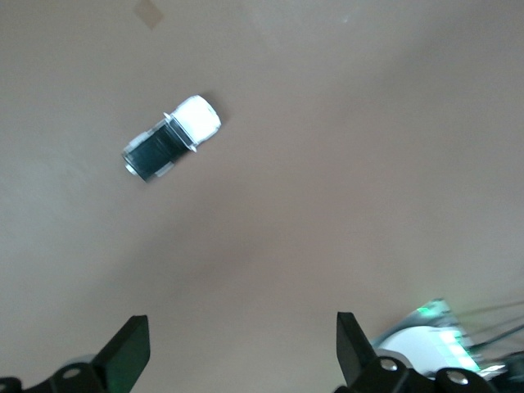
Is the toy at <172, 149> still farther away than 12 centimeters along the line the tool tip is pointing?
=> yes
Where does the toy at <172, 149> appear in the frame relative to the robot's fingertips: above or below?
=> above
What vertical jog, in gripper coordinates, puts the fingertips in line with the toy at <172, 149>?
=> 10.5 centimeters up
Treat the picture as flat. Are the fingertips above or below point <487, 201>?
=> below
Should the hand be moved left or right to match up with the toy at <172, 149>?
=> left
